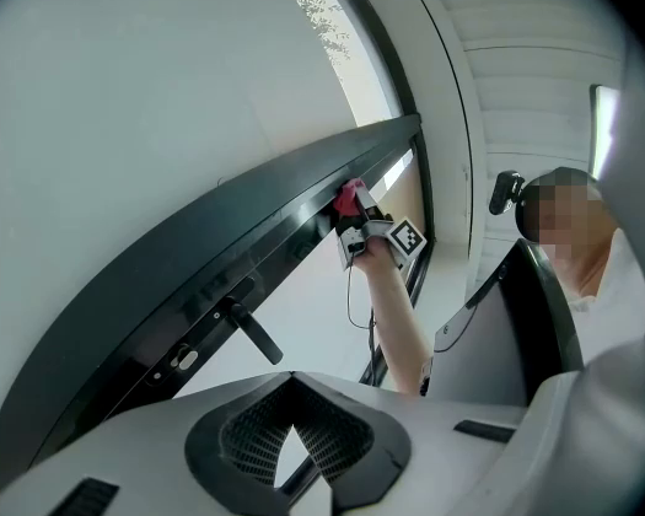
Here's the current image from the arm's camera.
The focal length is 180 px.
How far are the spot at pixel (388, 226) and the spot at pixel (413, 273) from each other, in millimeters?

around 892 mm

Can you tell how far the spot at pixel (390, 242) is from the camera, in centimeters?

around 34.0 cm

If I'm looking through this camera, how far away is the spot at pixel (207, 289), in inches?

around 7.2 in

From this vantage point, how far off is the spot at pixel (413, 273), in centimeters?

around 110.6 cm

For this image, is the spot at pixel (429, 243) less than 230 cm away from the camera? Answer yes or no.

yes

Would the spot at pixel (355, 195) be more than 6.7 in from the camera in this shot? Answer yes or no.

yes

